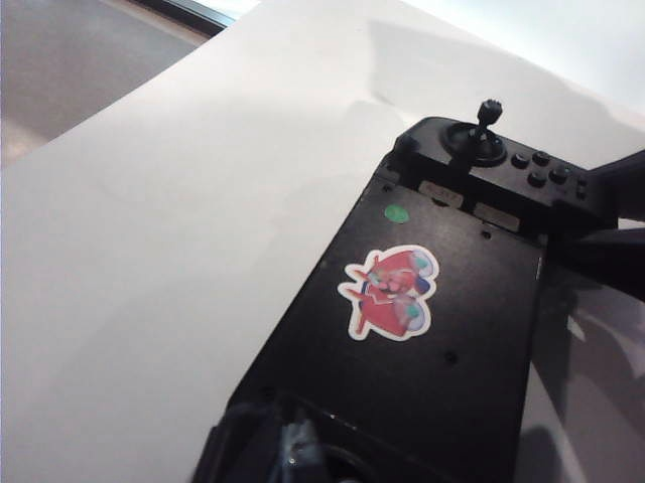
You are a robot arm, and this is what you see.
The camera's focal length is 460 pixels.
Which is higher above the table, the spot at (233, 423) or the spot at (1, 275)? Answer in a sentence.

It's the spot at (233, 423).

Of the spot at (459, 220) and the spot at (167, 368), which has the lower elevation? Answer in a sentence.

It's the spot at (167, 368).

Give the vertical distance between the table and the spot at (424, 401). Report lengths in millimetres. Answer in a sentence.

It's 30 millimetres up.

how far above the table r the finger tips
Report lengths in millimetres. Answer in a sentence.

The drop is 57 millimetres.

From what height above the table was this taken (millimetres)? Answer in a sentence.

The camera is at 154 millimetres.

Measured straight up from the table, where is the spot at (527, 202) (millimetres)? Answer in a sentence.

Its height is 38 millimetres.

